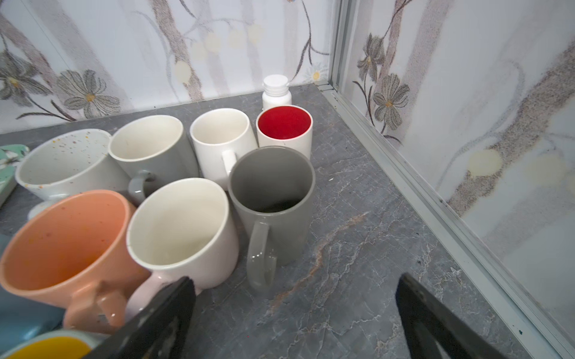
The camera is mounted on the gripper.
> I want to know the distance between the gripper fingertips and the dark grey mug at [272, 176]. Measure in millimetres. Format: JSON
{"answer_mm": 150}
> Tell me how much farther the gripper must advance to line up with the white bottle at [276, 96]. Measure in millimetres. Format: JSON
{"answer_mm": 281}
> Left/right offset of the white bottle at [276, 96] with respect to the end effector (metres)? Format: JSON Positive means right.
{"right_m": -0.024}
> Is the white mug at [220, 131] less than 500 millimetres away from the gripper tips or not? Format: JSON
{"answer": true}
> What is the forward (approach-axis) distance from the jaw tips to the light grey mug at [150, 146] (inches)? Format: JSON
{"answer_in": 8.0}
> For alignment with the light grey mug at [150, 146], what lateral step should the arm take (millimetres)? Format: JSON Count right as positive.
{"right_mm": -193}
